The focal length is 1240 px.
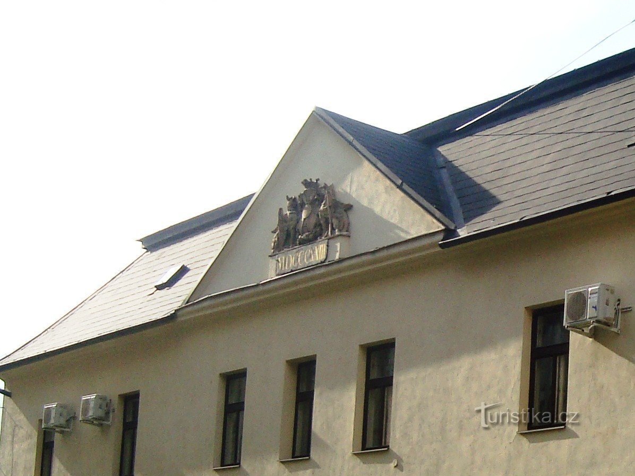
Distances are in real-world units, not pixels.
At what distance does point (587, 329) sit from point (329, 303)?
212 inches

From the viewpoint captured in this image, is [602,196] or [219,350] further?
[219,350]

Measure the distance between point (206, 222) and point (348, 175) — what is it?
24.2ft

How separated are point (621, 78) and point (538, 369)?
4.23 m

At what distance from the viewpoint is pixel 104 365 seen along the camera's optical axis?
79.3 ft

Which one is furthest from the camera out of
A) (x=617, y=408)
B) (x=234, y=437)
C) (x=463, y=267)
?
(x=234, y=437)

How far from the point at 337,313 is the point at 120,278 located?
10182 millimetres

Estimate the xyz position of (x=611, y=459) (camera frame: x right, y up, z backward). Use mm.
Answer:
(3249, -2449, -13719)

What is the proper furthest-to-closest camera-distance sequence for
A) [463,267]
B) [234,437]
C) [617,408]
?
[234,437]
[463,267]
[617,408]

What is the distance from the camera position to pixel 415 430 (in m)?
16.6

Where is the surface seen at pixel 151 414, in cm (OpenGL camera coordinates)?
(-300, -319, -2244)

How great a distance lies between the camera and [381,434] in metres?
17.5

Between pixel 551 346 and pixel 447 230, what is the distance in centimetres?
222

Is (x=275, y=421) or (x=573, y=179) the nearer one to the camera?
(x=573, y=179)

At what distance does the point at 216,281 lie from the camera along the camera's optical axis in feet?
69.4

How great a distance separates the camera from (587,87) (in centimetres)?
1717

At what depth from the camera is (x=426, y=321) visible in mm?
16922

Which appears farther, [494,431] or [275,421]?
[275,421]

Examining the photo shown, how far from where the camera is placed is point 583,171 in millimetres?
15391

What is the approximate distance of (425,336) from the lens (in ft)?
55.4

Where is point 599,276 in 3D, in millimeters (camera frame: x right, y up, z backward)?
(3310, -449, -14609)

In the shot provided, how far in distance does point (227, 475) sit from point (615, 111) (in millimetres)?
8542

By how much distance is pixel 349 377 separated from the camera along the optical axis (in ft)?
59.2
